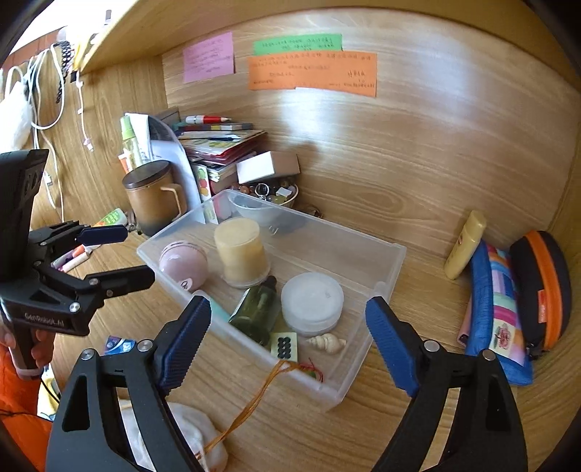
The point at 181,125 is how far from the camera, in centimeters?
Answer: Approximately 37.6 centimeters
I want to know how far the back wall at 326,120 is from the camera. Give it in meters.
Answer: Approximately 0.288 meters
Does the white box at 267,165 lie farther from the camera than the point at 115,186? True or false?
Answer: False
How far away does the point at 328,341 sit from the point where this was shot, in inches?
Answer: Approximately 7.8 inches
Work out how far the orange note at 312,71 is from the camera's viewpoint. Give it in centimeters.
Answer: Approximately 24.9 centimeters
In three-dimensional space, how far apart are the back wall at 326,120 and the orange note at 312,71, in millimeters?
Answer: Approximately 79 millimeters
